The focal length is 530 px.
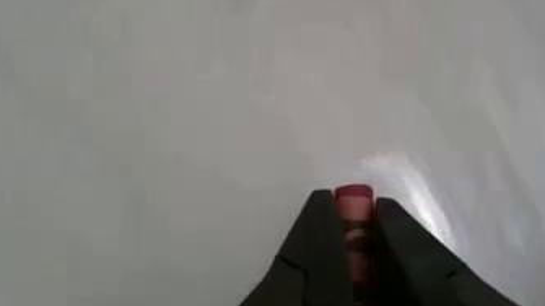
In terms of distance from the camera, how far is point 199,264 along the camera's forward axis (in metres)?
0.12

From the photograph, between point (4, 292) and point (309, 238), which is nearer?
point (309, 238)

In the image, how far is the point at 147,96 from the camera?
144mm

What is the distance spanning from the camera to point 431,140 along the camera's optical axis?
0.13 meters

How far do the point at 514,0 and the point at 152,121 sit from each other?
0.362 ft

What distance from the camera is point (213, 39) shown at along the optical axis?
0.495 ft

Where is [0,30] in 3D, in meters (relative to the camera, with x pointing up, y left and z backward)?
(0.035, 0.078, -0.155)

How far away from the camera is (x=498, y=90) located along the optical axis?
0.14 meters

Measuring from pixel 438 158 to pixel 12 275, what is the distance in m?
0.11

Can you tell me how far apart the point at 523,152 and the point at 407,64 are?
3.8 centimetres

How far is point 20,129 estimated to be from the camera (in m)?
0.14

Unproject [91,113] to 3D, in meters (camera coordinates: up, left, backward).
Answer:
(0.011, 0.048, -0.144)

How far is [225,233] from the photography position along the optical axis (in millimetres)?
127

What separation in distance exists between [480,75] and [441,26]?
0.062 ft

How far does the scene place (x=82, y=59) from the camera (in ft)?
0.49

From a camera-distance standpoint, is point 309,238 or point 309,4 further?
point 309,4

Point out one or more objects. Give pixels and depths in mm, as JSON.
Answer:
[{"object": "red crayon", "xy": [353, 201], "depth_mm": 101}]

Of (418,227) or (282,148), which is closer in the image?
(418,227)
